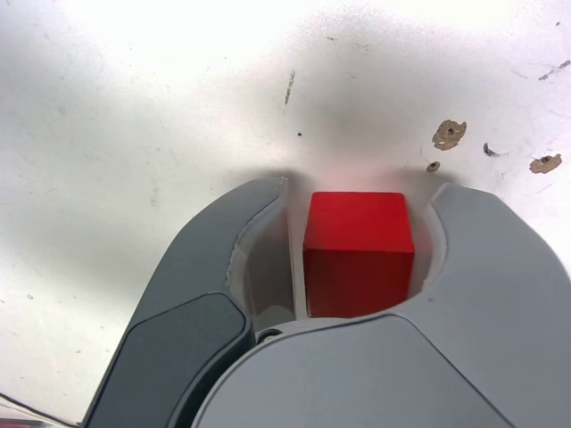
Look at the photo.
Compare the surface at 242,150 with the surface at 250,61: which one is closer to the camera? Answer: The surface at 250,61.
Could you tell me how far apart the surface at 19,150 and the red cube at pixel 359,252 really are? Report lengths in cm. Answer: About 17.1 cm.
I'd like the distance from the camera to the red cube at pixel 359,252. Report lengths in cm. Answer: About 11.9 cm.
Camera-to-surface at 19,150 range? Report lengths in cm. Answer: About 17.0 cm.
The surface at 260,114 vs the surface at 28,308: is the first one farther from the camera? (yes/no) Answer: No.
